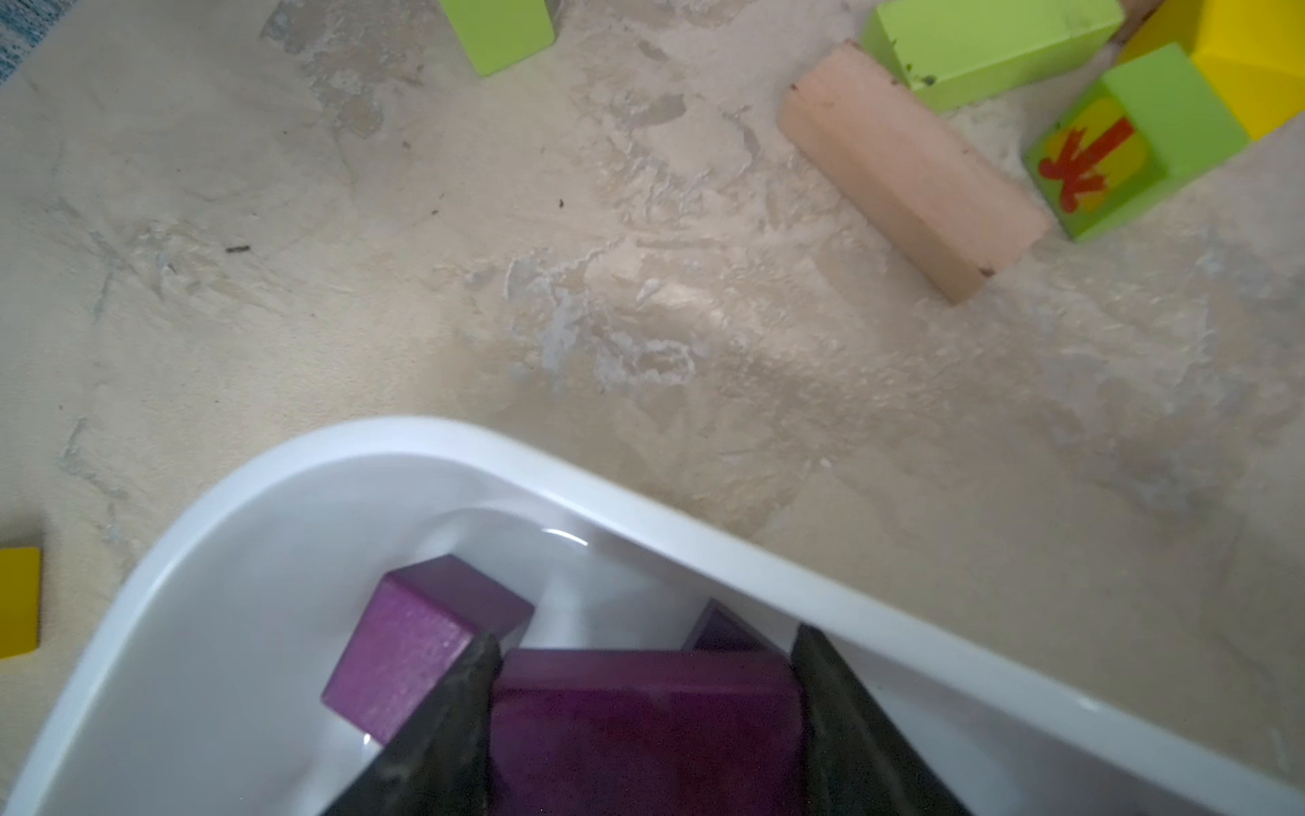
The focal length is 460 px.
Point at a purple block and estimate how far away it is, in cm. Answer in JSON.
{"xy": [432, 604], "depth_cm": 10.1}
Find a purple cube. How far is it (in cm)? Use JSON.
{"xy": [722, 633], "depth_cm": 10.7}
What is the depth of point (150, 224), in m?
0.17
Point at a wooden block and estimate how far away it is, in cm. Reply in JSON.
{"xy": [958, 216], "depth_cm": 12.1}
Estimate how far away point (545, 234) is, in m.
0.15
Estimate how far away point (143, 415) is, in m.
0.15
